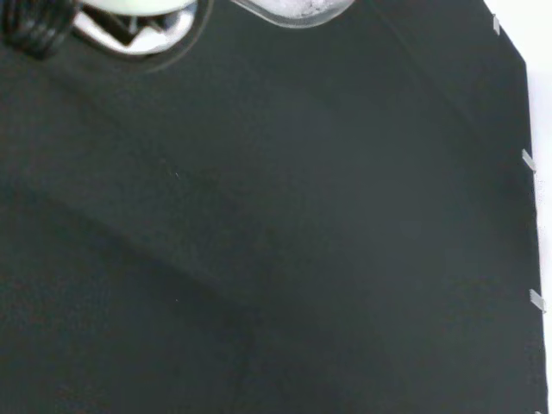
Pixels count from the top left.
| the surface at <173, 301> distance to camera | 33.6 centimeters |
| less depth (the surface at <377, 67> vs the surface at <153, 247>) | the surface at <153, 247> |
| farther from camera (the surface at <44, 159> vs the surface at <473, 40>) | the surface at <473, 40> |
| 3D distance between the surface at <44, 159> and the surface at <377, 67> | 42.0 centimeters |
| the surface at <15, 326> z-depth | 26.8 centimeters |
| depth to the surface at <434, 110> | 69.0 centimeters |
